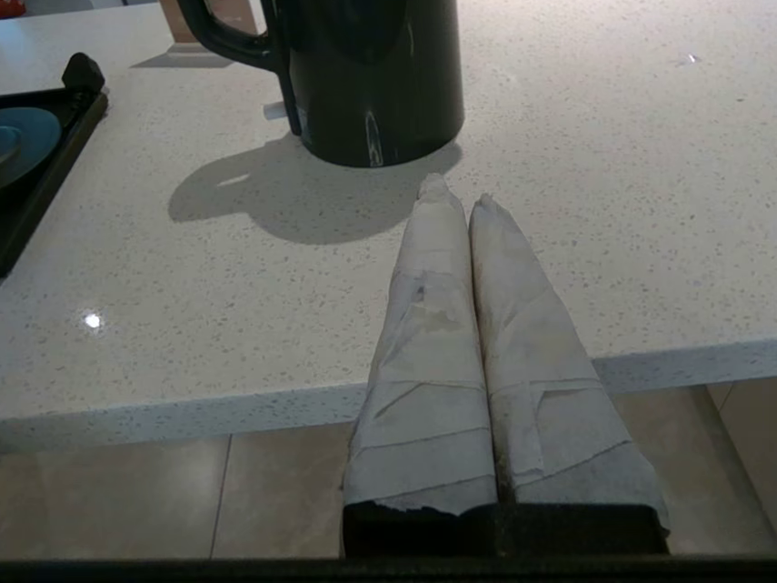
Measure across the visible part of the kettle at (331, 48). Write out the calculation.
Real size ≈ 18.1 cm
Edge pixels: (205, 48), (459, 48)
Apparent size = 459 − 205 = 254 px
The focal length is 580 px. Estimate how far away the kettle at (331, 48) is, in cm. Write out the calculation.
Depth = focal length × real size ÷ apparent size = 580 × 18.1 ÷ 254 = 41.3 cm
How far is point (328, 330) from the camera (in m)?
0.340
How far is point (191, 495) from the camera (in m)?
1.136
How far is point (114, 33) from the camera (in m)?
0.670
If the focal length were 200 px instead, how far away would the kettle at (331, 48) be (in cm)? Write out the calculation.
Depth = focal length × real size ÷ apparent size = 200 × 18.1 ÷ 254 = 14.3 cm
